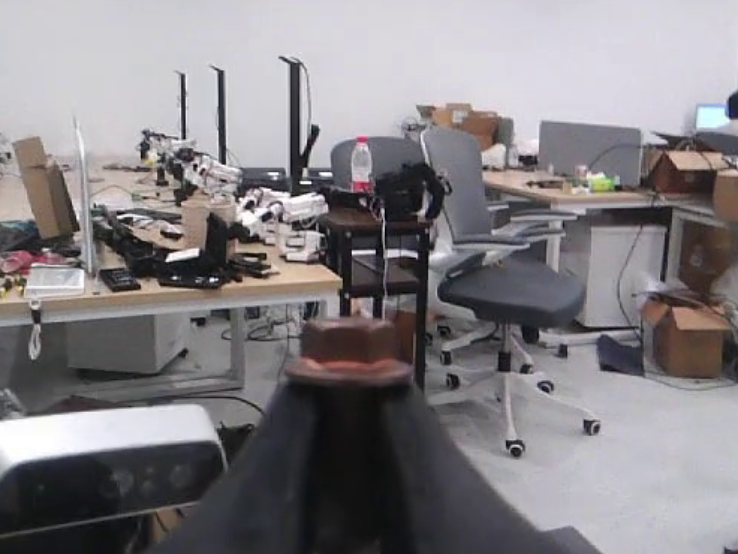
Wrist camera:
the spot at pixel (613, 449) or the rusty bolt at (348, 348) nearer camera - The rusty bolt at (348, 348)
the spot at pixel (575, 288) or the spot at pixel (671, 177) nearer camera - The spot at pixel (575, 288)
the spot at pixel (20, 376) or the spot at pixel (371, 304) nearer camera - The spot at pixel (371, 304)
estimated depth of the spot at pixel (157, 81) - 12 feet
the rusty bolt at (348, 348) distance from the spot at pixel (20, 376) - 10 feet
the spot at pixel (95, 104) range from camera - 12 feet
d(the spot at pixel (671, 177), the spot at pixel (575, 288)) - 4 feet
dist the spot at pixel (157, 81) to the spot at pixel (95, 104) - 1 foot
